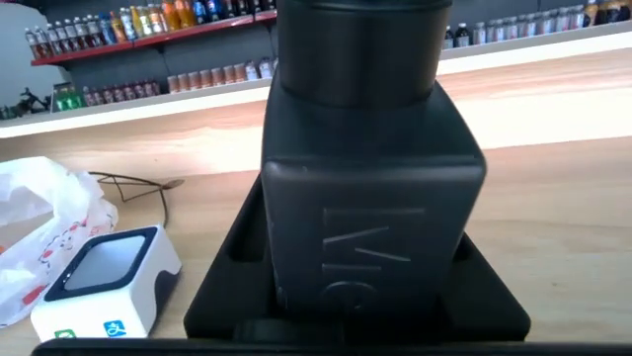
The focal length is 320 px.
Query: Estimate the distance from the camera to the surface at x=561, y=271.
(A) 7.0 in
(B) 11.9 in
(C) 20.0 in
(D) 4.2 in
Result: B
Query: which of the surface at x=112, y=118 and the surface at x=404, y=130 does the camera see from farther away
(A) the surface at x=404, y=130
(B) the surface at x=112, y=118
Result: B
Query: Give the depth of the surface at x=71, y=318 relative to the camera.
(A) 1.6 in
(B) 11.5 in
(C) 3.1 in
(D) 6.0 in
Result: B
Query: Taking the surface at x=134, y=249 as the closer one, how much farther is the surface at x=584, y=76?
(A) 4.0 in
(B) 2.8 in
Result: A
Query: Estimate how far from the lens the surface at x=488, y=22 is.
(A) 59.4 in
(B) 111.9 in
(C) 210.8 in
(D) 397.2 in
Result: A
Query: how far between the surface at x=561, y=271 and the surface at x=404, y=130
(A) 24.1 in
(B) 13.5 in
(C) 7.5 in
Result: B
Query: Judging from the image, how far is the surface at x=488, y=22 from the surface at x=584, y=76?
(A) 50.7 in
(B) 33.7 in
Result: A
